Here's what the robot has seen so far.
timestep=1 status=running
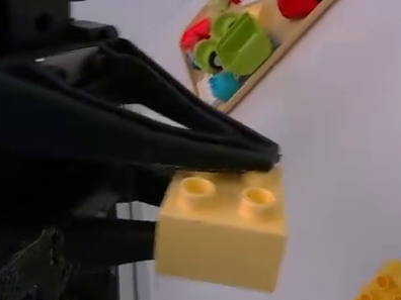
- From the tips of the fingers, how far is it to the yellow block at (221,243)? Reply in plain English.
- The straight-line distance between the gripper tips and the yellow block at (221,243) is 0.006m.
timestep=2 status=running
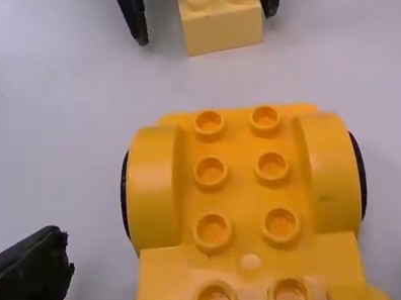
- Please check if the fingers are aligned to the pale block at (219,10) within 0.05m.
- yes
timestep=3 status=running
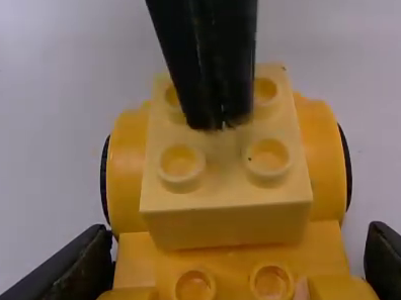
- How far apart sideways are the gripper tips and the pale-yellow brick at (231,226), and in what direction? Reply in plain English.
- Laterally, the pale-yellow brick at (231,226) lies away from the gripper tips by 0.002m to the left.
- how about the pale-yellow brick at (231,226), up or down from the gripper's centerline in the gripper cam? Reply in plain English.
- For the jaws to point directly at the pale-yellow brick at (231,226), the camera frame direction is up.
